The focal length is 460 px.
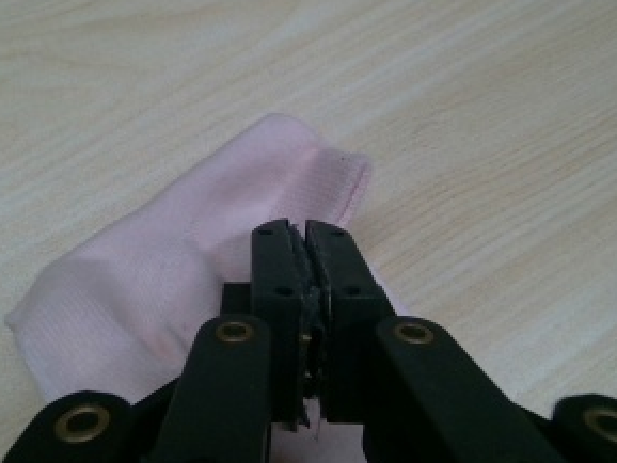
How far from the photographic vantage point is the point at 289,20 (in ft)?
0.48

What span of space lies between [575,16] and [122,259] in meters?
0.17

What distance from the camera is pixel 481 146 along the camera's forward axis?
141 millimetres

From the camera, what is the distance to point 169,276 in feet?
0.30

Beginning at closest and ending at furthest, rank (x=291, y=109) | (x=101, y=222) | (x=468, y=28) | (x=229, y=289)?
(x=229, y=289) → (x=101, y=222) → (x=291, y=109) → (x=468, y=28)

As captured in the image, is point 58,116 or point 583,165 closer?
point 58,116

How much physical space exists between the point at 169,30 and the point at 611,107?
5.47 inches

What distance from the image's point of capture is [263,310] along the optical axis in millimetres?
78

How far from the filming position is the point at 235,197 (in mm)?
100

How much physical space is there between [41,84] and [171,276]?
0.08 m

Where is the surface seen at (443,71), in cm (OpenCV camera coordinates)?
(4.1, -5.0, 14.9)

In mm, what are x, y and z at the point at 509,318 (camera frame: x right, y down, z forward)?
(50, 22, 123)

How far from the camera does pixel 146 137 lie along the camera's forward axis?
12.4cm

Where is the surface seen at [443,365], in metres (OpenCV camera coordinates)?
(0.019, 0.019, 0.067)

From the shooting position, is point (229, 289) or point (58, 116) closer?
point (229, 289)

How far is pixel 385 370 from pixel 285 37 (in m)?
0.11

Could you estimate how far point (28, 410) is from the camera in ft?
0.32

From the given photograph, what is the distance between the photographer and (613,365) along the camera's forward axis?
12.3 centimetres

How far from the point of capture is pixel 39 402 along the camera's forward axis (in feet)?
0.32

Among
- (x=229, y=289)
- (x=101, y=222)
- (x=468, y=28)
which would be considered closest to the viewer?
(x=229, y=289)

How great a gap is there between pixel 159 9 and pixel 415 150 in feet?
0.29

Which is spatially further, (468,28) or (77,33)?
(468,28)

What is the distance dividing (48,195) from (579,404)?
0.12m
